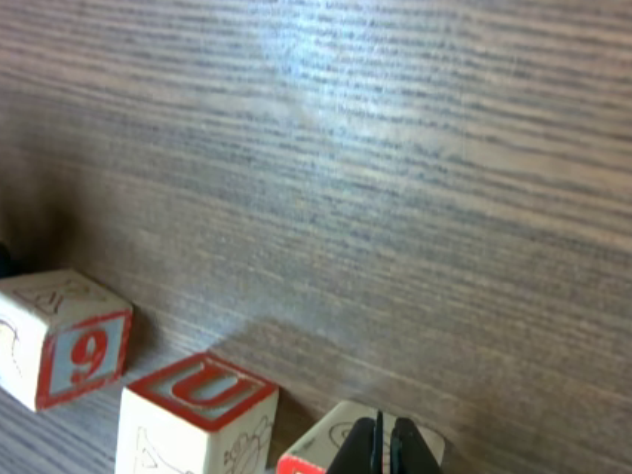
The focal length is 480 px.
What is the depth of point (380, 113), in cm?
11.6
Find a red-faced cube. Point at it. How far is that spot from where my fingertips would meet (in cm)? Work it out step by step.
Where the fingertips would meet: pixel (384, 441), depth ≈ 9.5 cm
Red-faced cube: pixel (198, 409), depth ≈ 12.1 cm
Ahead = object depth − fingertip depth = 12.1 − 9.5 = 2.6 cm
Right of the fingertips ≈ -4.7 cm
Down from the fingertips ≈ 0.1 cm
Distance = √(ahead² + right² + down²) = √(2.6² + (-4.7)² + 0.1²) = 5.4 cm
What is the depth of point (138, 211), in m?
0.150
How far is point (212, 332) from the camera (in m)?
0.146
